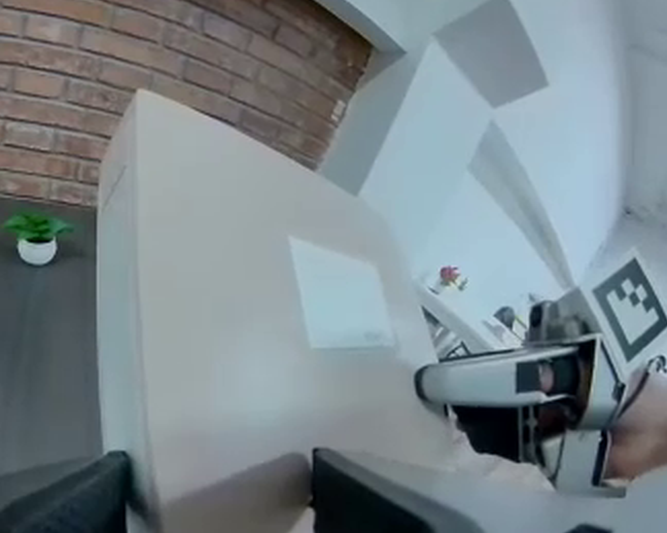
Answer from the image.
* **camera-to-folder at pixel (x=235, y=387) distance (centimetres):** 9
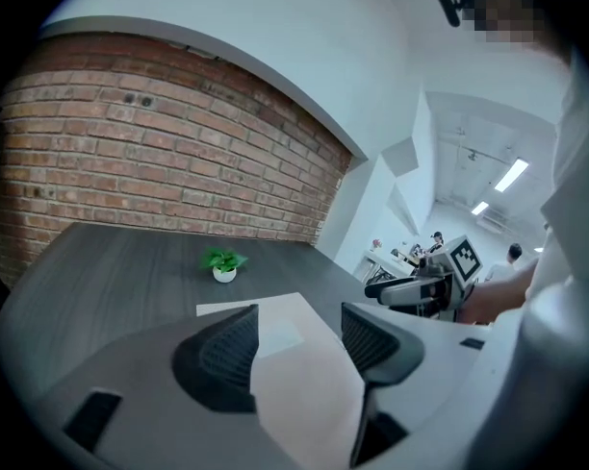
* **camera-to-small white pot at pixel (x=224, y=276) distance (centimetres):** 36
